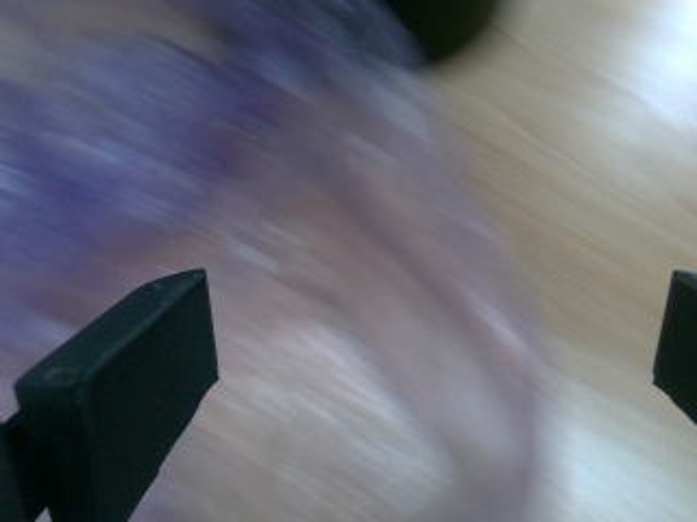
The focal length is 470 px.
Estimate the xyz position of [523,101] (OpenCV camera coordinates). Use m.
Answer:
(0.091, -0.083, 0.238)

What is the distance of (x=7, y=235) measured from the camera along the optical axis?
0.210 meters

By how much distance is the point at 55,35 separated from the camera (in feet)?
0.874

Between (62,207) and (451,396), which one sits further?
(62,207)

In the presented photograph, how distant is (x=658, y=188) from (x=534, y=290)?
0.086 m

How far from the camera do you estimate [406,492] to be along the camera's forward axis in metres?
0.158

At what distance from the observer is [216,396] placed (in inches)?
6.93

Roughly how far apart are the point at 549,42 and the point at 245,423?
0.829ft

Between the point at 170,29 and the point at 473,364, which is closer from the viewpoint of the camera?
the point at 473,364

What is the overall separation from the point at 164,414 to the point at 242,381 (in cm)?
10.4

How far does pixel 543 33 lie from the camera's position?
0.861ft

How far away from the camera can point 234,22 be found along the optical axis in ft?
0.889

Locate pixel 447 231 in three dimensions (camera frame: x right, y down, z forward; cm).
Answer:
(4.4, -1.3, 20.4)

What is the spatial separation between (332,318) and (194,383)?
105mm

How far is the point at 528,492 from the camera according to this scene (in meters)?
0.156

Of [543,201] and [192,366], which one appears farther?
[543,201]

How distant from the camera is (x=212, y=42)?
0.862 feet

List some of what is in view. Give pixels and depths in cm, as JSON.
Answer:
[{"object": "bin", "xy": [449, 22], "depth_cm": 26.7}, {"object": "bag", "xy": [149, 172], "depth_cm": 22.3}]
